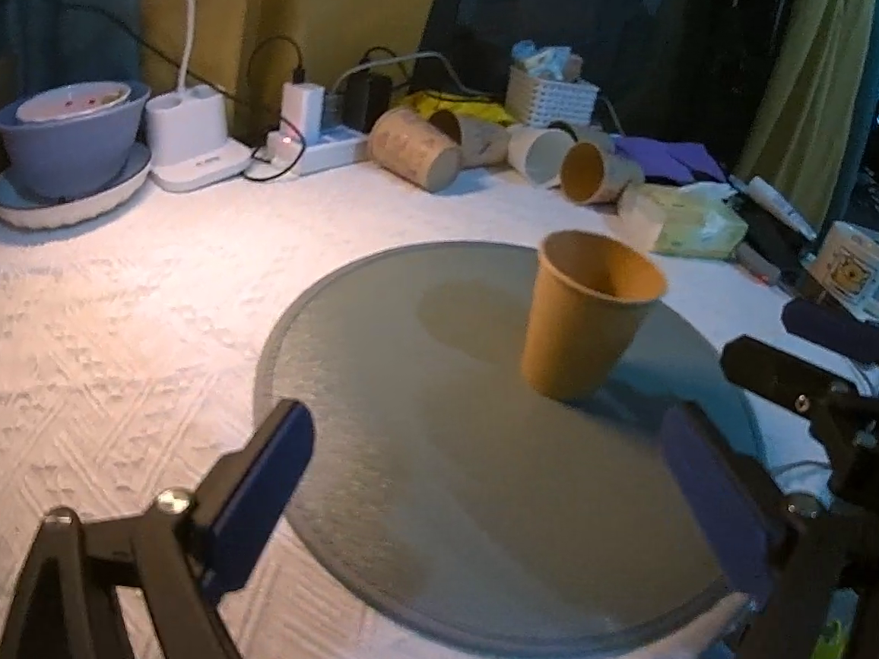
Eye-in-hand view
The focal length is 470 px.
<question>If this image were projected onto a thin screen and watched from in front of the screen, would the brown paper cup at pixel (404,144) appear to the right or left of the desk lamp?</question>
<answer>right</answer>
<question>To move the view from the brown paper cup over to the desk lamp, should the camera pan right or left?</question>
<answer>left</answer>
